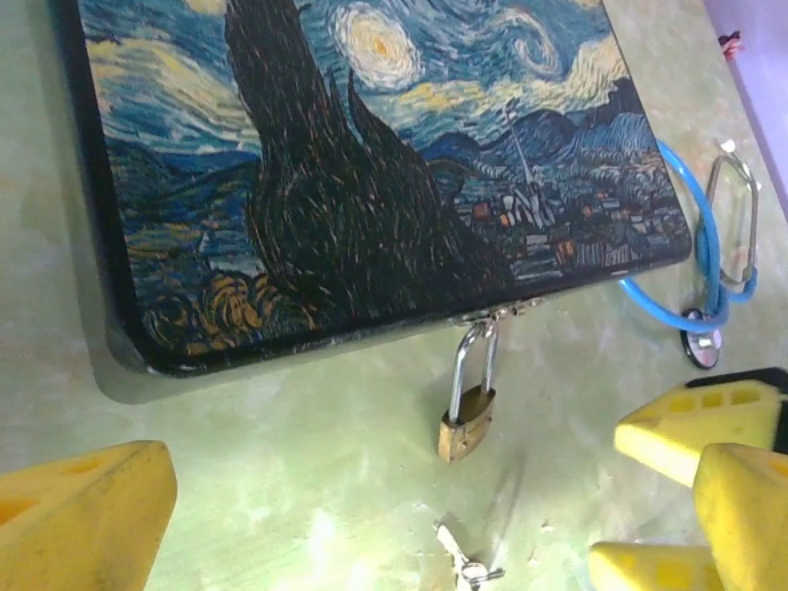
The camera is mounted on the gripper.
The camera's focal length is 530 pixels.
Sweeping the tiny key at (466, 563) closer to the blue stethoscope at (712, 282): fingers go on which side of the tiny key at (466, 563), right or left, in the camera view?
Left.
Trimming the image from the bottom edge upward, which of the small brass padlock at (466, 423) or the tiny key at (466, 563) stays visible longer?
The small brass padlock.
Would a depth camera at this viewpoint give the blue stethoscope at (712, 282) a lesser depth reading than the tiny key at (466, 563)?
No.
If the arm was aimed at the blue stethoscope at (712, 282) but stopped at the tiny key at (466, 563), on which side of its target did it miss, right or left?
Left.
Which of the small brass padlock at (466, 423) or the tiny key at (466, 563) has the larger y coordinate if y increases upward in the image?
The small brass padlock.
